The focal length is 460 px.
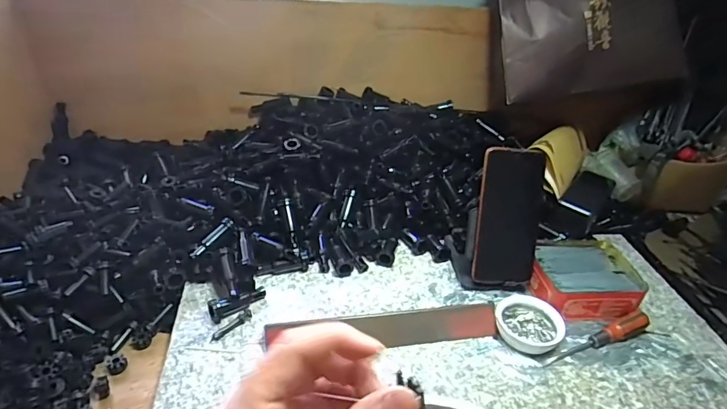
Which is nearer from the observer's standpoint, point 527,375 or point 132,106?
point 527,375

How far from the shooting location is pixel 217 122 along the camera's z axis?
0.824 m

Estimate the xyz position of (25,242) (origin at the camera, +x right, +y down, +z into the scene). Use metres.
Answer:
(-0.377, 0.042, 0.512)

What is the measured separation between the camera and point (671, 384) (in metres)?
0.502

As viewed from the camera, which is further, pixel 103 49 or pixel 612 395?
pixel 103 49

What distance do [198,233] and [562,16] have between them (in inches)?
24.49

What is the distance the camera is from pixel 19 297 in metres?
0.474

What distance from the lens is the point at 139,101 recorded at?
77.3 cm

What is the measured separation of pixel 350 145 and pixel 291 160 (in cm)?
10.5

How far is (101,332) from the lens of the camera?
511 mm

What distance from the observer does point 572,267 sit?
603 millimetres

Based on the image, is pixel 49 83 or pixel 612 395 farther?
pixel 49 83

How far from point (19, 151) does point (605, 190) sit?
0.919 metres

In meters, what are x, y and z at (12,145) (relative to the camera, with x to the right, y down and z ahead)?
(-0.518, -0.087, 0.678)

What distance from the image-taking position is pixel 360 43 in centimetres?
79.5

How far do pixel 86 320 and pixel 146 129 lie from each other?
39.3 cm

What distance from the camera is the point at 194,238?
0.577 m

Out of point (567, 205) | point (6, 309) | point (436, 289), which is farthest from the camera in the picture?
point (567, 205)

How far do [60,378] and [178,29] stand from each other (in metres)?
0.529

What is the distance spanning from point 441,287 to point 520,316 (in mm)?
102

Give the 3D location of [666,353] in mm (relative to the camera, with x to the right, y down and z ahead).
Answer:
(355, 175, 540)

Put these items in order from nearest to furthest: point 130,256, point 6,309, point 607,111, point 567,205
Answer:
point 6,309 < point 130,256 < point 567,205 < point 607,111

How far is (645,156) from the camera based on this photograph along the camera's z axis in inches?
31.29
